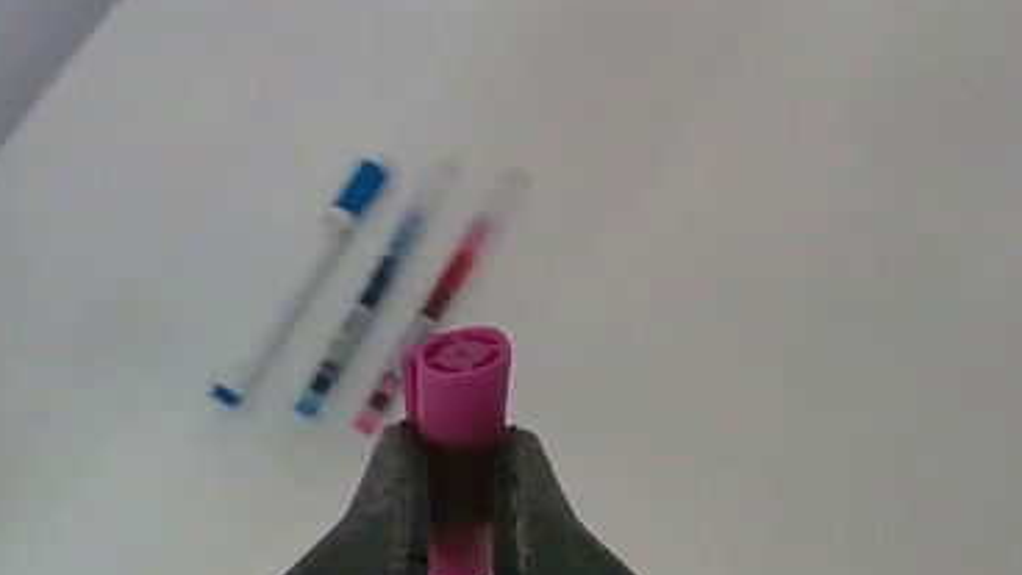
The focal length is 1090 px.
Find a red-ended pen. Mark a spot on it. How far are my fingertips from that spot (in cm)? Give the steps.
Where the fingertips would meet: at (467, 444), depth ≈ 14.9 cm
Red-ended pen: at (512, 184), depth ≈ 52.3 cm
Forward = object depth − fingertip depth = 52.3 − 14.9 = 37.4 cm
Right of the fingertips ≈ 1.7 cm
Down from the fingertips ≈ -8.3 cm
Straight-line distance = √(forward² + right² + down²) = √(37.4² + 1.7² + (-8.3)²) = 38.3 cm
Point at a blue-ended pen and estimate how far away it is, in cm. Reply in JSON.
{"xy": [437, 181], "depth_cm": 54.7}
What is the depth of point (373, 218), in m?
0.55
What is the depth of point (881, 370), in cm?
38.9
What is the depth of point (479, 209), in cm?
52.2
